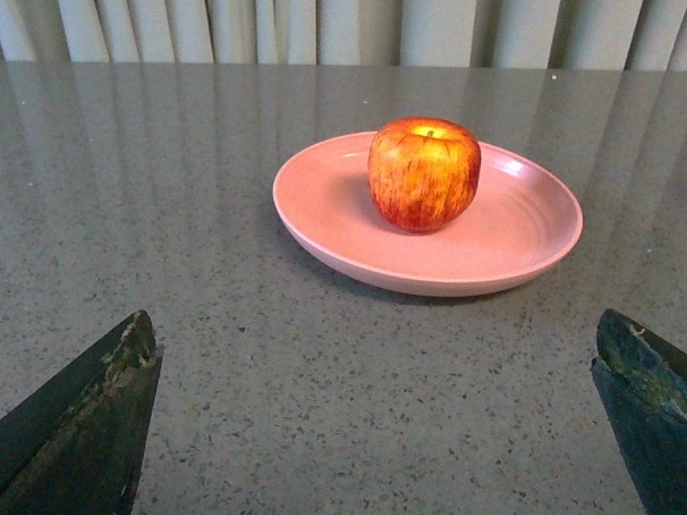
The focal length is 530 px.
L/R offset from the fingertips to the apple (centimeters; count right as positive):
5.2
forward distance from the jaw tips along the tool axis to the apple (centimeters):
19.3
